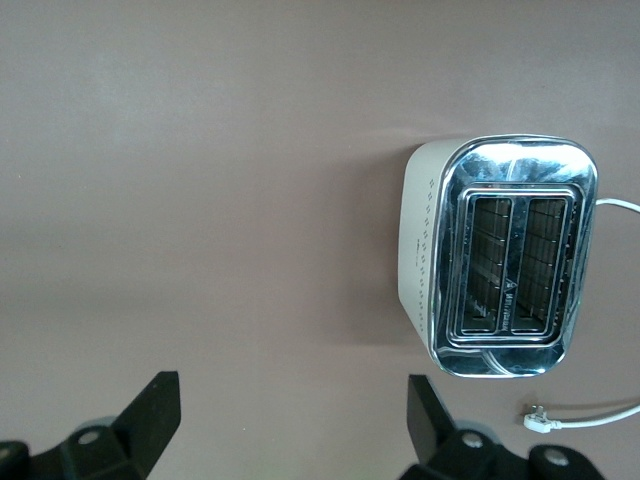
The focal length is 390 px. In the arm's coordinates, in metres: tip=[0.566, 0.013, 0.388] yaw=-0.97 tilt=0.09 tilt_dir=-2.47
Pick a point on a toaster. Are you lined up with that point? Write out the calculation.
Toaster: pixel (496, 212)
Spot straight below the gripper: (309, 227)
Offset right in the picture ≈ 0.188 m
Offset up in the picture ≈ 0.039 m
Picture right, in the arm's axes = (cos(yaw), sin(yaw)) = (cos(-0.97), sin(-0.97)) = (0.565, -0.825)
Picture up, in the arm's axes = (-sin(yaw), cos(yaw)) = (0.825, 0.565)
Move = offset right * picture right + offset up * picture up = 0.188 * (0.565, -0.825) + 0.039 * (0.825, 0.565) = (0.138, -0.133) m
New position = tip + move = (0.566, 0.013) + (0.138, -0.133) = (0.704, -0.120) m
Length of the move = sqrt(0.138^2 + (-0.133)^2) = 0.192 m
Lined up (within 0.02 m)? 0.192 >= 0.02, so no
